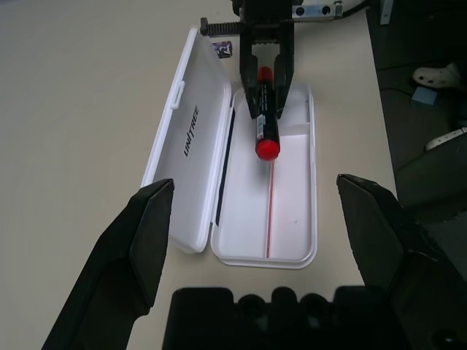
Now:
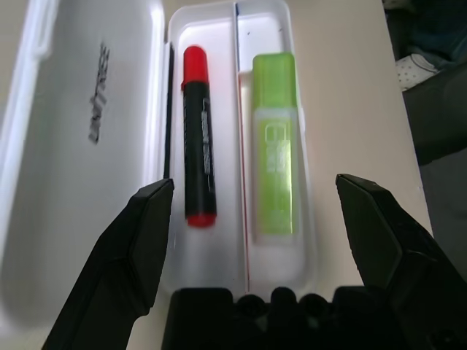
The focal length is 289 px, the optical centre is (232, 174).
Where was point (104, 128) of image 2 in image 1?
[191, 150]
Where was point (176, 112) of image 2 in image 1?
[233, 149]
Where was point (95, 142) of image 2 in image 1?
[186, 155]
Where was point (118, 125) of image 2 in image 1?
[198, 149]
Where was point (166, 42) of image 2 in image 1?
[230, 107]
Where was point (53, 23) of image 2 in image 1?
[180, 94]
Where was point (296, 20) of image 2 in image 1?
[317, 94]
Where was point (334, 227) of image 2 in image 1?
[331, 224]
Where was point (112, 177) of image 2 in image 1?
[192, 176]
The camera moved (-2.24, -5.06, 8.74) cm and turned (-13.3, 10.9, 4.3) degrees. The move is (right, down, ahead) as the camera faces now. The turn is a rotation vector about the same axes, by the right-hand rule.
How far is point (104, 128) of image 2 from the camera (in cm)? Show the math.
In image 1: (191, 150)
Lens distortion: small
Without the rotation = (191, 150) rotated by (13.3, -10.9, -4.3) degrees = (124, 82)
Disparity in y = 82 - 128 = -46 px
Pixels from centre = 82 - 174 = -92 px
Depth = (focal length · move down - pixels from centre · move ahead) / disparity = (289 · (-5.06) - (-92) · 8.74) / (-46) = (-1462.34 - (-804.08)) / (-46) = -658.26 / (-46) = 14.3 cm
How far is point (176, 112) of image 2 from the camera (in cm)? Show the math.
In image 1: (233, 149)
Lens distortion: small
Without the rotation = (233, 149) rotated by (13.3, -10.9, -4.3) degrees = (171, 80)
Disparity in y = 80 - 112 = -32 px
Pixels from centre = 80 - 174 = -94 px
Depth = (focal length · move down - pixels from centre · move ahead) / disparity = (289 · (-5.06) - (-94) · 8.74) / (-32) = (-1462.34 - (-821.56)) / (-32) = -640.78 / (-32) = 20.0 cm
